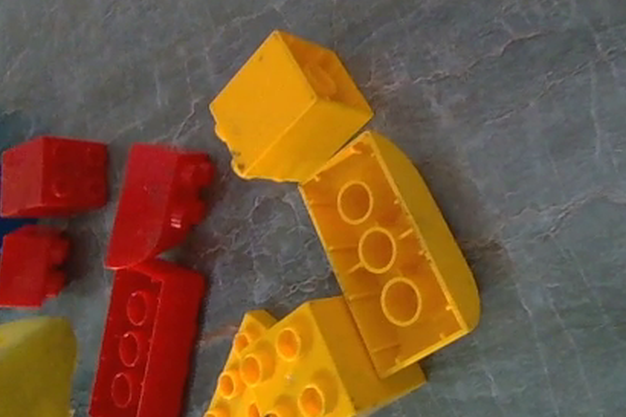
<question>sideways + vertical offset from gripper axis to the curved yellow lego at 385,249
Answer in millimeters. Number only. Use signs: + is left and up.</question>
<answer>[-2, -38]</answer>
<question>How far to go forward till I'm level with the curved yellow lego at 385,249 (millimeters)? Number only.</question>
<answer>73</answer>
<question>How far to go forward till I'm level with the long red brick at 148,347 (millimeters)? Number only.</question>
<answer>99</answer>
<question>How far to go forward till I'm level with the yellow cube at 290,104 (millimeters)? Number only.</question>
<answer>102</answer>
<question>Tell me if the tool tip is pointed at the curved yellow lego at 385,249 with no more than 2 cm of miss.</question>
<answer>No</answer>
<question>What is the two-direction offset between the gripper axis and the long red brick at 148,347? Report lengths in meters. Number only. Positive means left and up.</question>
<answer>[+0.088, -0.106]</answer>
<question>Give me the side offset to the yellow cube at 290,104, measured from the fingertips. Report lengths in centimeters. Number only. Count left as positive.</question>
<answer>+2.7</answer>
